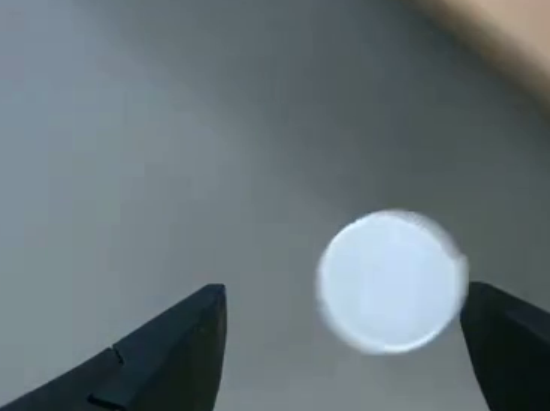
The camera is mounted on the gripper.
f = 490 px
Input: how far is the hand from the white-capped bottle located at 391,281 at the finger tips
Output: That's about 0.9 in.
